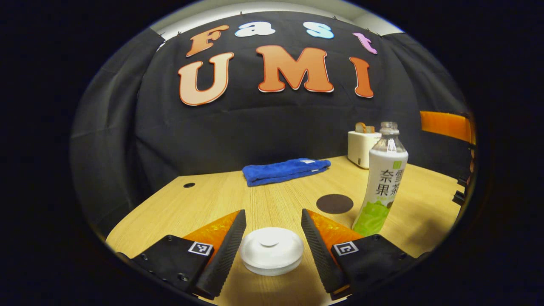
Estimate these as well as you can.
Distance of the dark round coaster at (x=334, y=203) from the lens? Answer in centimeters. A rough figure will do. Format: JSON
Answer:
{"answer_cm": 34}
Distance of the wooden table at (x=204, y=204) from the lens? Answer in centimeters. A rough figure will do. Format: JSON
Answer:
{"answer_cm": 39}
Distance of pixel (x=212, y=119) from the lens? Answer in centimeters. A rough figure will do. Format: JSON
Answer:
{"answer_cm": 63}
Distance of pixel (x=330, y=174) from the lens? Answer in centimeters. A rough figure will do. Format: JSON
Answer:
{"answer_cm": 56}
